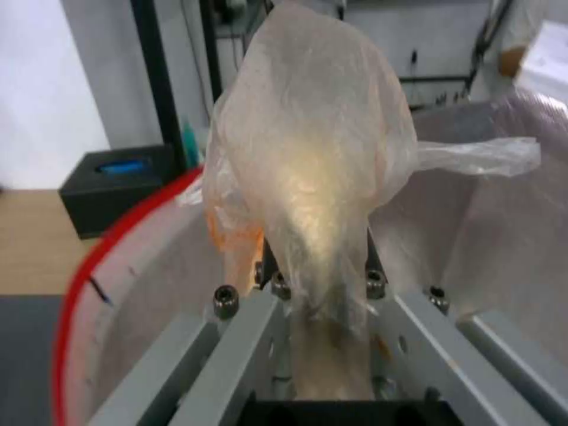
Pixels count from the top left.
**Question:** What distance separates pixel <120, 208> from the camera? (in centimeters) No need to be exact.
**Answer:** 58

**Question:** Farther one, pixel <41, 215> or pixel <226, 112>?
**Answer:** pixel <41, 215>

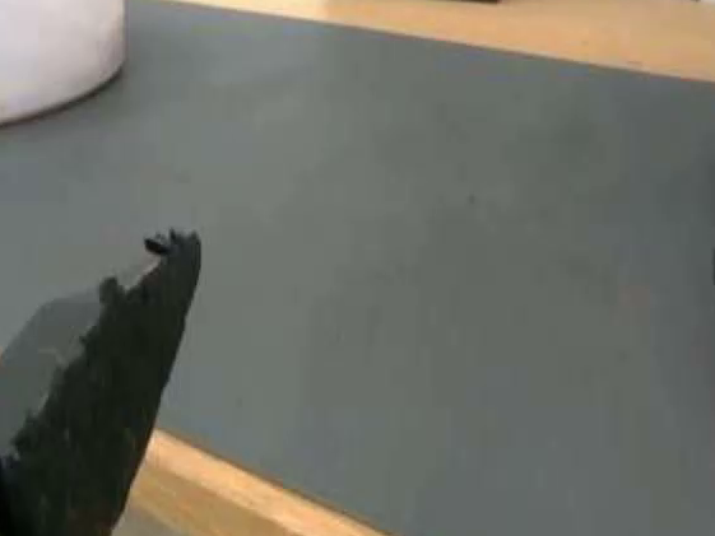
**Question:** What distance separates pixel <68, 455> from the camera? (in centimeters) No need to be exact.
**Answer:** 9

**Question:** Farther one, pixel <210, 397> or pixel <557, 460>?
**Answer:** pixel <210, 397>

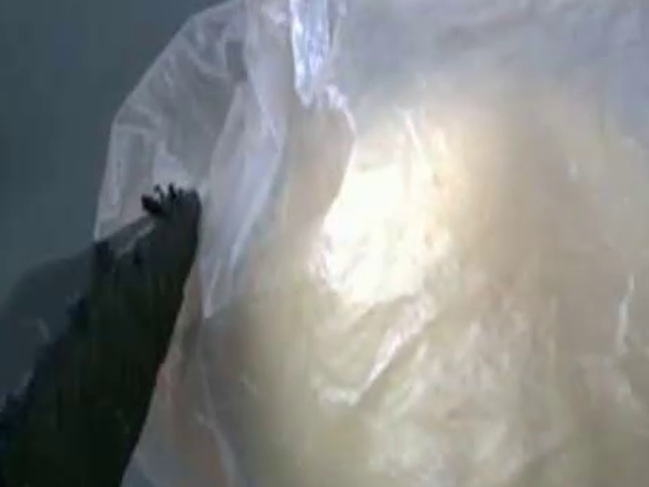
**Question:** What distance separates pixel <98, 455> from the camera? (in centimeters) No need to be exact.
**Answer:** 10

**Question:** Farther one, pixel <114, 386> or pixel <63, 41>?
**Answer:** pixel <63, 41>

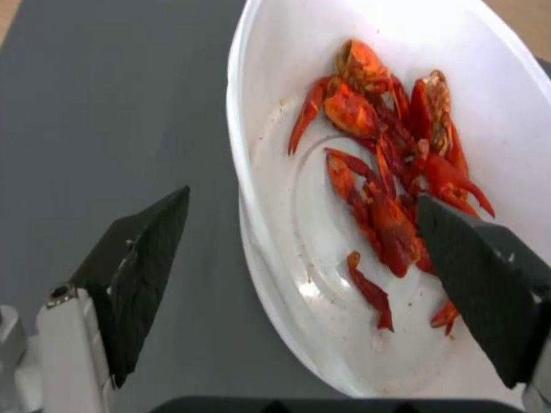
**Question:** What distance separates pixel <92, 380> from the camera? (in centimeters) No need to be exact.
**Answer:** 6

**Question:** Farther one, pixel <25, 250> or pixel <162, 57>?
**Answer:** pixel <162, 57>

